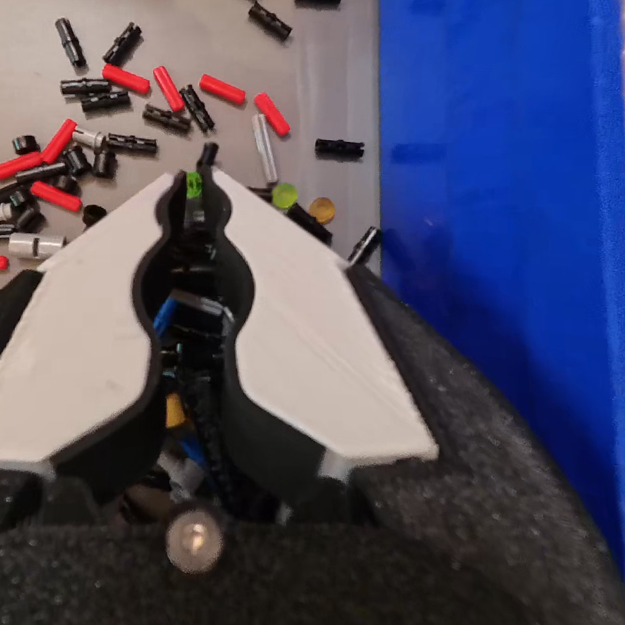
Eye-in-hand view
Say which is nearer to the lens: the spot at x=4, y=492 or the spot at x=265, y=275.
spot at x=4, y=492
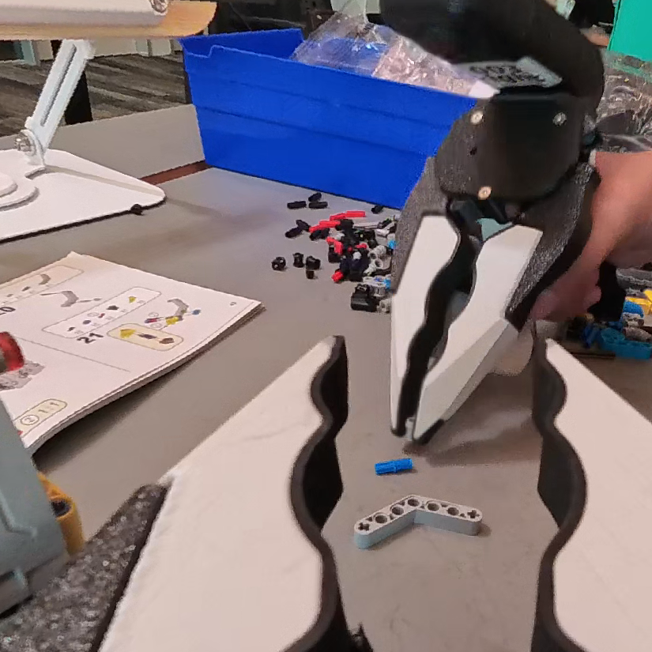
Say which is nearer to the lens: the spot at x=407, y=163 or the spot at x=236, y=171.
spot at x=407, y=163
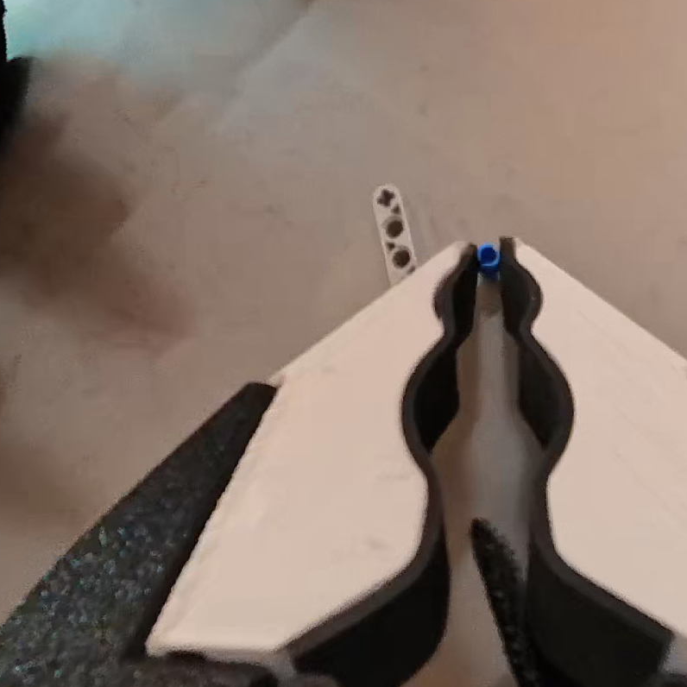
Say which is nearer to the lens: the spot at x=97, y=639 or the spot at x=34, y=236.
spot at x=97, y=639
